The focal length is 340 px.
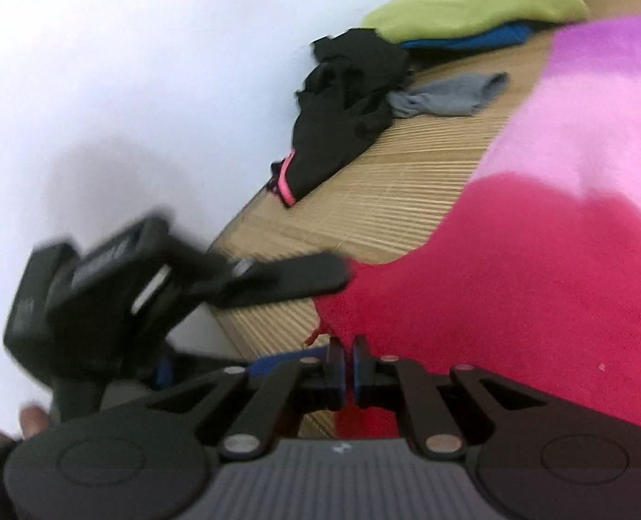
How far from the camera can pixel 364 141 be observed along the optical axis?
1.446 ft

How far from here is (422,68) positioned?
54.6 cm

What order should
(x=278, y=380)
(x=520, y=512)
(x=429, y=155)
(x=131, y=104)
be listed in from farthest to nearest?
(x=131, y=104), (x=429, y=155), (x=278, y=380), (x=520, y=512)

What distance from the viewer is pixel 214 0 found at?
1.737ft

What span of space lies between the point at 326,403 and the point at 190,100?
0.615 metres

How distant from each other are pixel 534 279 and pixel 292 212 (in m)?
0.351

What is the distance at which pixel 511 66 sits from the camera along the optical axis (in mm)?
357

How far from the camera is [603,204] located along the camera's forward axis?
15.3 centimetres

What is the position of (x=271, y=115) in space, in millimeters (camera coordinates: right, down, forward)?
(-95, -280, 624)

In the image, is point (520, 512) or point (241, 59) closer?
point (520, 512)

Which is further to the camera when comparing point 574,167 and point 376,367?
point 574,167

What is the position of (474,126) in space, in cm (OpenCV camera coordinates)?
(15.6, -13.8, 31.0)

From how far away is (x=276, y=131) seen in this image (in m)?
0.634

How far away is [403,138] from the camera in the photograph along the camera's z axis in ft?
1.303

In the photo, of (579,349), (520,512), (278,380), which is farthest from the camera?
(579,349)

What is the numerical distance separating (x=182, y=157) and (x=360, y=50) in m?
0.353

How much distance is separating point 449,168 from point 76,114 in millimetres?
594

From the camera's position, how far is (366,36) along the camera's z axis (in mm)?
471

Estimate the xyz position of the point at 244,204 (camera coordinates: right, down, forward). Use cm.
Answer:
(-14.3, -10.5, 64.1)

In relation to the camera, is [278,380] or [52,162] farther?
[52,162]

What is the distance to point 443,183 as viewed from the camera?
0.926 ft

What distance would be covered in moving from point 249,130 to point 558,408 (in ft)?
2.124

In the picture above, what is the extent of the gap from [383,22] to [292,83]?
22.1 centimetres
